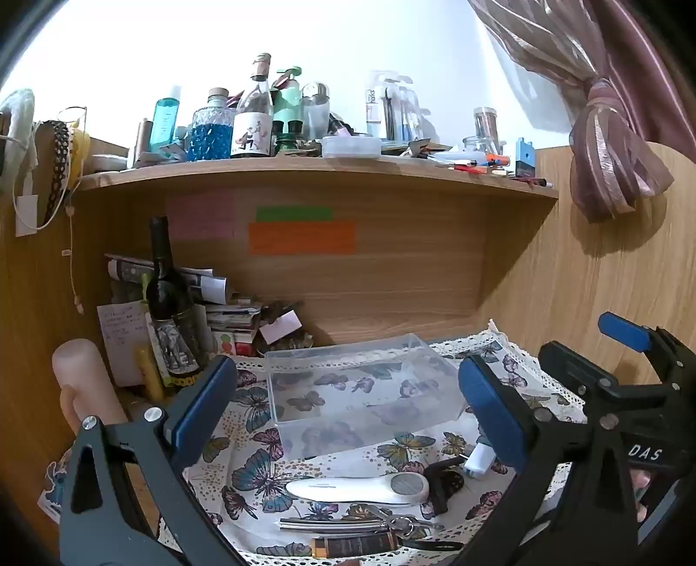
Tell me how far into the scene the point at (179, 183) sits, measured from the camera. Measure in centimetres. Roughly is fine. Its depth is about 31cm.
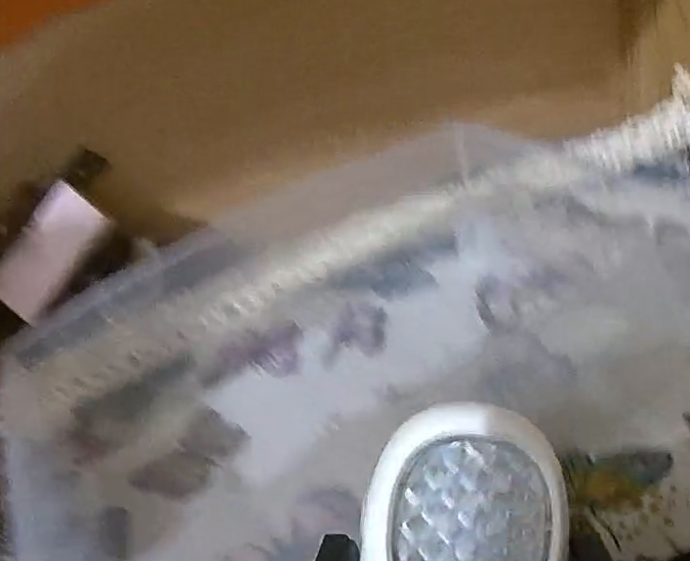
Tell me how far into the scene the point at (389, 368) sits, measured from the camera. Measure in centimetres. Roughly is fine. Its depth is about 27cm.
